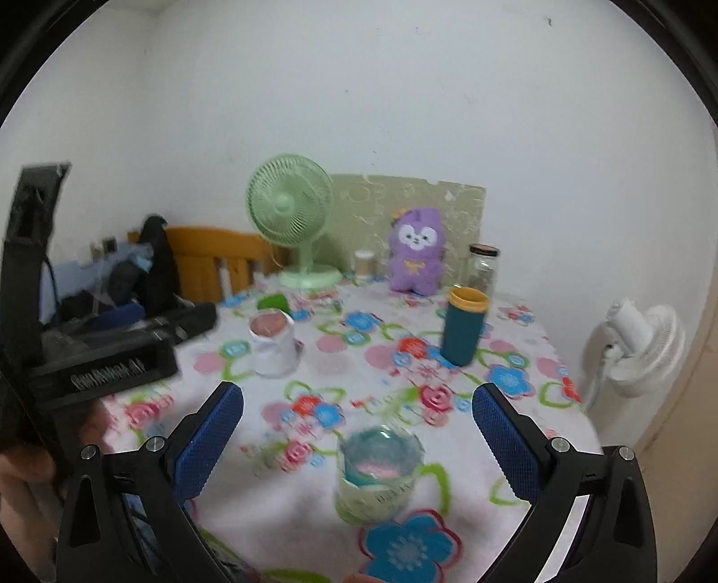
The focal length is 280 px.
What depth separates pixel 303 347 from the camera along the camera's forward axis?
0.435 metres

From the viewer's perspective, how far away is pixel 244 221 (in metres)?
0.842

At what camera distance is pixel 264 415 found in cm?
29.4

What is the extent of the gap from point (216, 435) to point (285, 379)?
28.7 centimetres

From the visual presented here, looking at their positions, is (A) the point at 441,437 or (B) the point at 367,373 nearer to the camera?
(A) the point at 441,437

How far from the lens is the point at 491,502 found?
186 mm

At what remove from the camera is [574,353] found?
676 mm

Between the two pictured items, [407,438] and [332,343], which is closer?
[407,438]

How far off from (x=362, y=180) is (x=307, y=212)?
8.95 inches

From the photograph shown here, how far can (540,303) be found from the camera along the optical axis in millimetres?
669

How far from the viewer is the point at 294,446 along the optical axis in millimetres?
257

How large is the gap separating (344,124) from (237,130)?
38.7 cm

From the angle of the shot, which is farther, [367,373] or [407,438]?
[367,373]

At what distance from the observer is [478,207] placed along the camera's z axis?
2.096ft

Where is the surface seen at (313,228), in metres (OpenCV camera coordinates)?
(-0.099, -0.176, 0.600)

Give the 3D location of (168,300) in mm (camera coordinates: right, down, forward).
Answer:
(-759, -24, 929)

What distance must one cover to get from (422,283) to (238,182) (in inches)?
26.69
